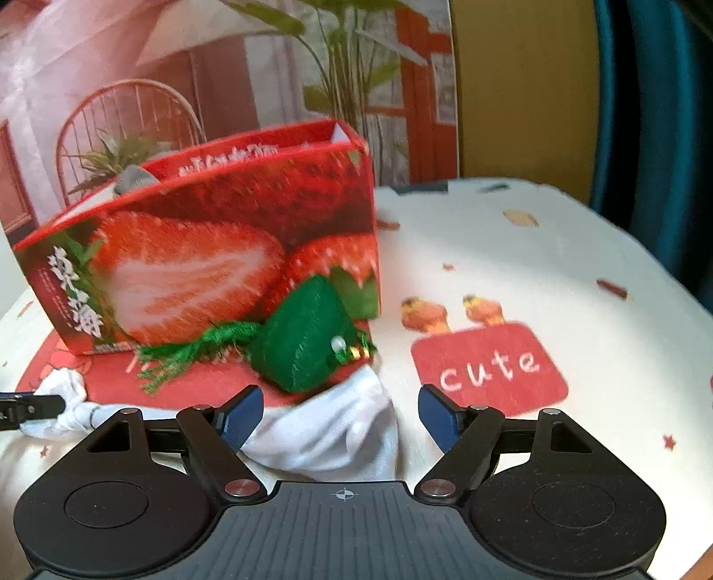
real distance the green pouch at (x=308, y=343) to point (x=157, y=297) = 0.13 m
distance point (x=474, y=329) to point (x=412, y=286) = 0.07 m
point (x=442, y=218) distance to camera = 0.38 m
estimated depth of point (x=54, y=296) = 0.21 m
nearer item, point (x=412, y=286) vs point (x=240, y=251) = point (x=240, y=251)
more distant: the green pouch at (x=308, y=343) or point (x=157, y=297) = point (x=157, y=297)
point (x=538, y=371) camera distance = 0.18 m
